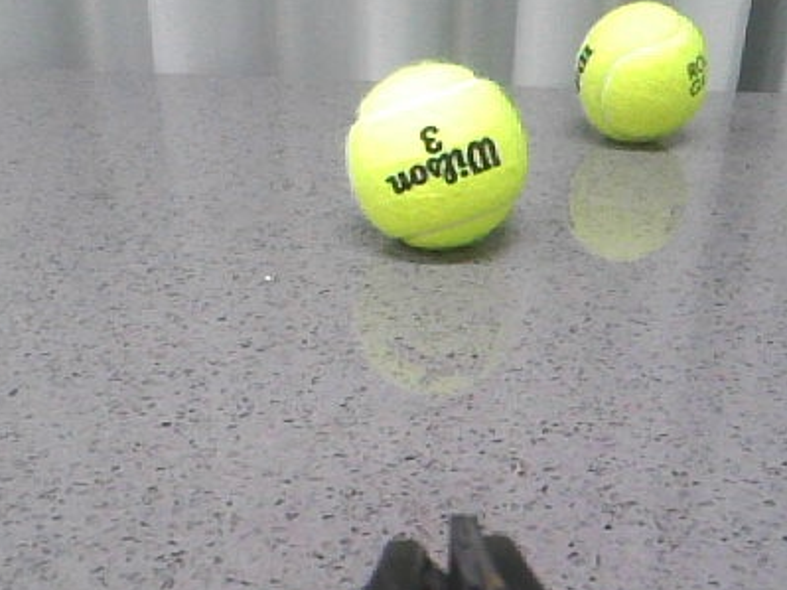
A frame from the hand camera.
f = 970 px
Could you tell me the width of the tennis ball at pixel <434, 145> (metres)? I'd say 0.063m.
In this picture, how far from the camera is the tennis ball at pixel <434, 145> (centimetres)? About 32.8cm from the camera.
